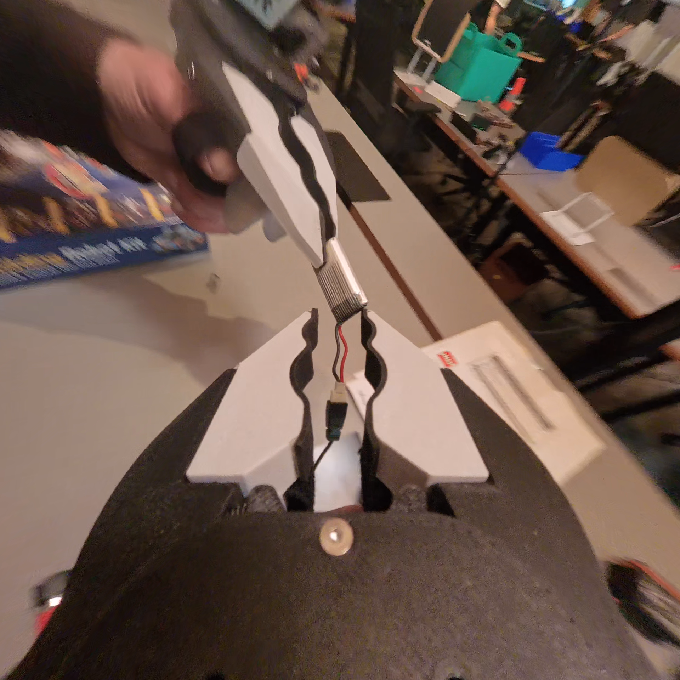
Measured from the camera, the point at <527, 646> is 3.9cm away.
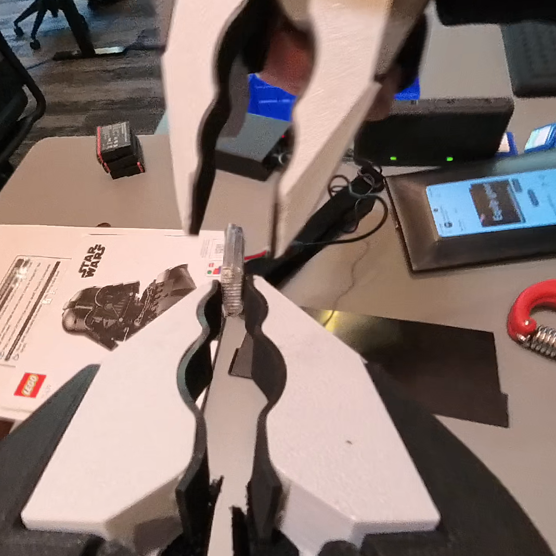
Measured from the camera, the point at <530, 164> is 41.1cm away.
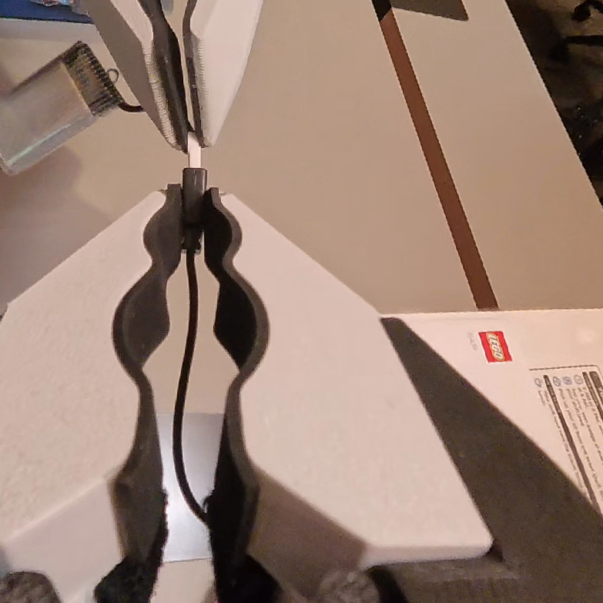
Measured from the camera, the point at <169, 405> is 34.8cm away.
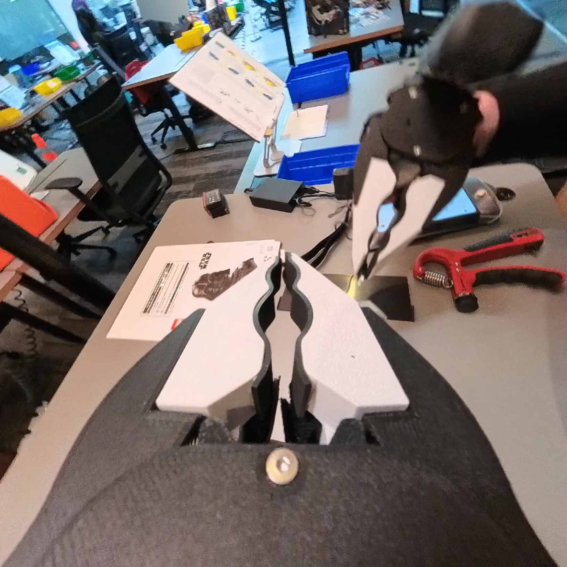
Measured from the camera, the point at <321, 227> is 49.1cm away.
